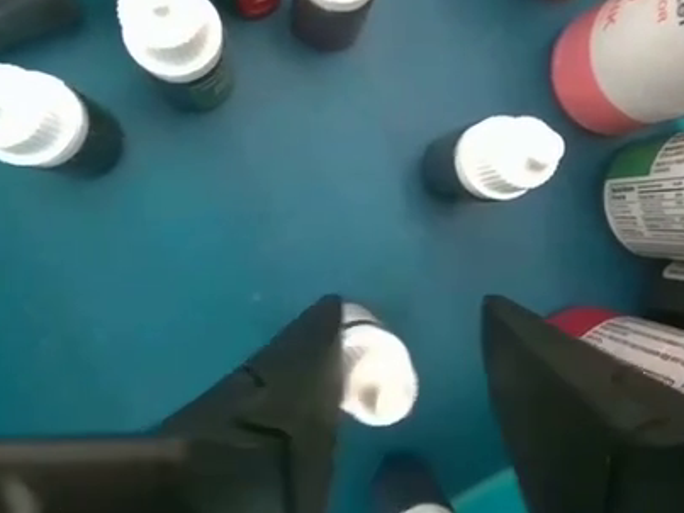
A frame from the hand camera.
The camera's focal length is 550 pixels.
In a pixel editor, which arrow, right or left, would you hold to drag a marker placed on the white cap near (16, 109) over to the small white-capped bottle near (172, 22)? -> right
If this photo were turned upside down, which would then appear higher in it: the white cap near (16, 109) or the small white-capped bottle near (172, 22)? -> the white cap
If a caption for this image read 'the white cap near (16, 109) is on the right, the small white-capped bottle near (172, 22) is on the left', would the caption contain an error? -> yes
